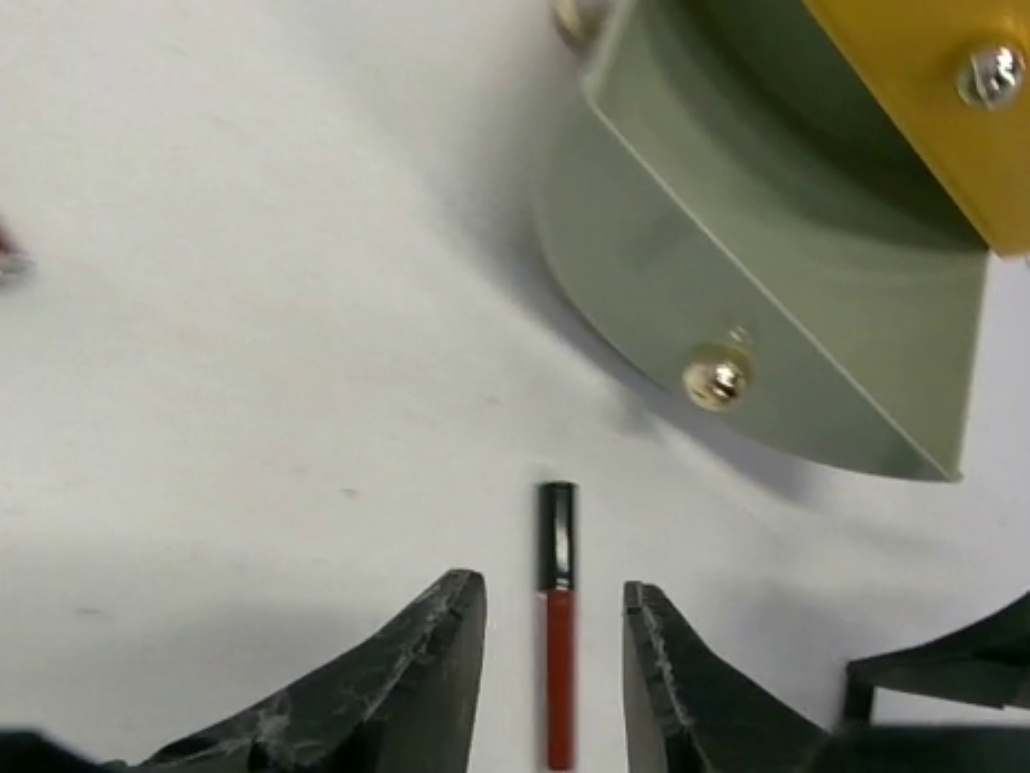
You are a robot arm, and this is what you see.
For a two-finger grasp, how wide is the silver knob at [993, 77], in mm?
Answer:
20
